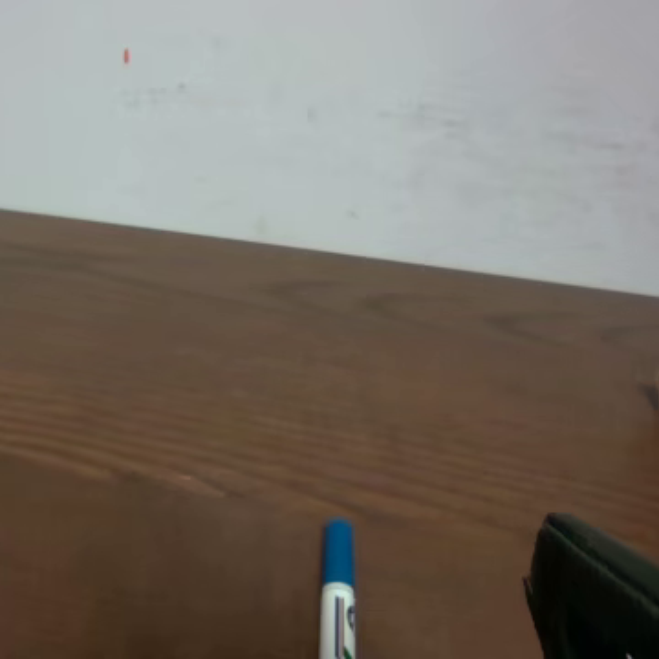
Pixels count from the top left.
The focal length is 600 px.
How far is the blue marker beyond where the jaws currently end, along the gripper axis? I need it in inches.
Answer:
Roughly 5.4 in
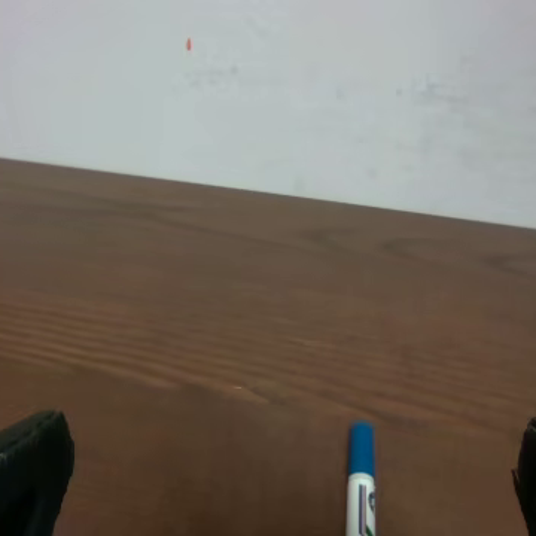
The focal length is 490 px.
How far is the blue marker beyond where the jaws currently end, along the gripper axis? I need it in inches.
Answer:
Roughly 5.6 in
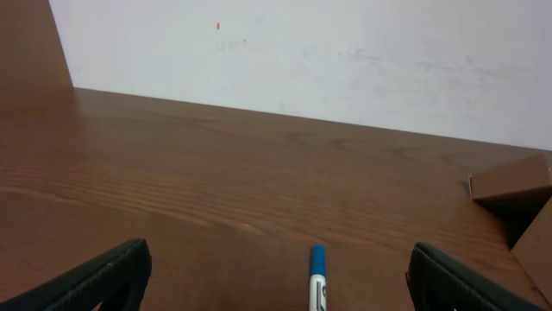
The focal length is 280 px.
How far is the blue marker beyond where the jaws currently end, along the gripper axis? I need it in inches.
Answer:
Roughly 4.2 in
